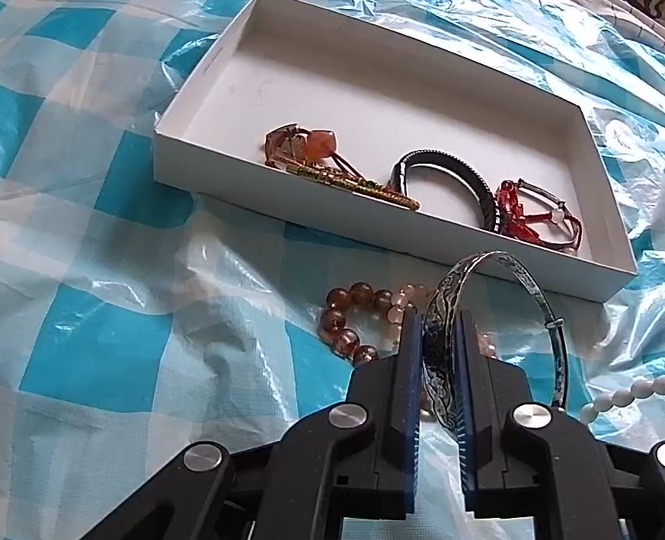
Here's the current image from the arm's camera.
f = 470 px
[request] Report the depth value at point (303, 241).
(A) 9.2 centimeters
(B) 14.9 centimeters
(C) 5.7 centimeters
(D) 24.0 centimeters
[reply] (D) 24.0 centimeters
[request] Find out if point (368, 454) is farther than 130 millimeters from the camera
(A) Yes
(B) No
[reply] (B) No
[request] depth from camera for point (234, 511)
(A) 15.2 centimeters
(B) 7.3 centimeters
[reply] (B) 7.3 centimeters
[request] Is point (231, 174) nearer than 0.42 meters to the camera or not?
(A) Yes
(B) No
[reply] (A) Yes
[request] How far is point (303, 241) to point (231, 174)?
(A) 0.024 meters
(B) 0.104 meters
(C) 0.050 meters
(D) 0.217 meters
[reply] (C) 0.050 meters
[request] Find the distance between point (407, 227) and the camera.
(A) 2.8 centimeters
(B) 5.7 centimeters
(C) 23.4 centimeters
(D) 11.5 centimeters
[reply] (C) 23.4 centimeters
